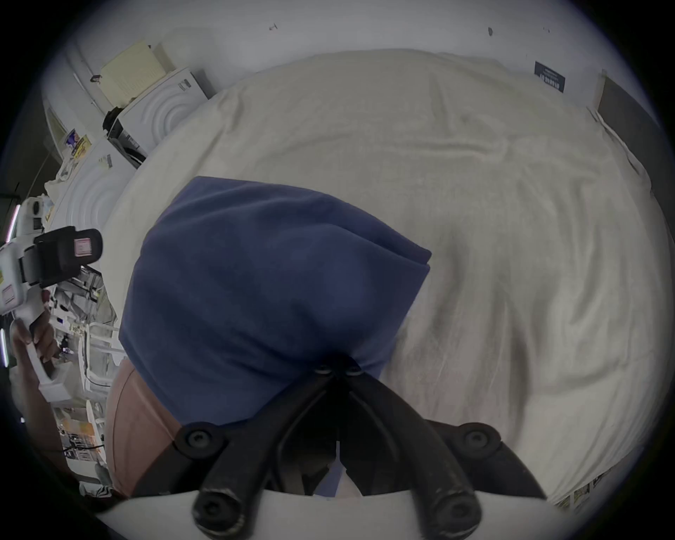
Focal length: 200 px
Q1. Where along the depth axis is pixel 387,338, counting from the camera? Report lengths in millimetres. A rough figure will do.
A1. About 102 mm.

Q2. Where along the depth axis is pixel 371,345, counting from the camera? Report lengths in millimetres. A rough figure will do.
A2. About 100 mm.

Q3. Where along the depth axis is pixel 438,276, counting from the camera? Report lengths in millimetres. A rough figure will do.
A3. About 108 mm.

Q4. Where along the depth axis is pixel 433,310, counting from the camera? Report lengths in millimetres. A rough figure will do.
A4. About 103 mm.

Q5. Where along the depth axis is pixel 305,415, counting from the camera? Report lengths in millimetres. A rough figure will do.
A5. About 61 mm.

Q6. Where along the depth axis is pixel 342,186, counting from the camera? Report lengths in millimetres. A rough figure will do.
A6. About 146 mm.

